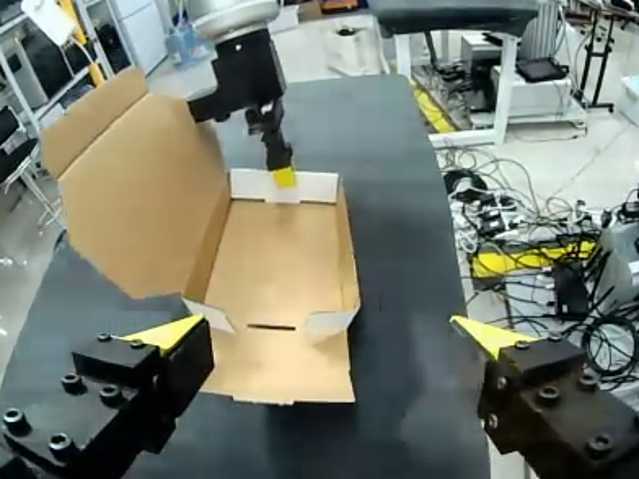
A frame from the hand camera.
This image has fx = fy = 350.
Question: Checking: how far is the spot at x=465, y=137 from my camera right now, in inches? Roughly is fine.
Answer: About 63in from the camera.

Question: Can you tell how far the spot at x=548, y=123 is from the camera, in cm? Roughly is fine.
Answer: Looks like 164cm.

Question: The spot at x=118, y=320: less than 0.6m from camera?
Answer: Yep.

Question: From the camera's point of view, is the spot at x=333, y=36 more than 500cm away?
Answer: Nope.

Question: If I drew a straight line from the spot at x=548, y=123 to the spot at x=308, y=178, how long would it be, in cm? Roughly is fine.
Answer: I'd say 193cm.

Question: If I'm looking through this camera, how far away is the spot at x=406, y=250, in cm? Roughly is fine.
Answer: The spot at x=406, y=250 sits about 40cm away.

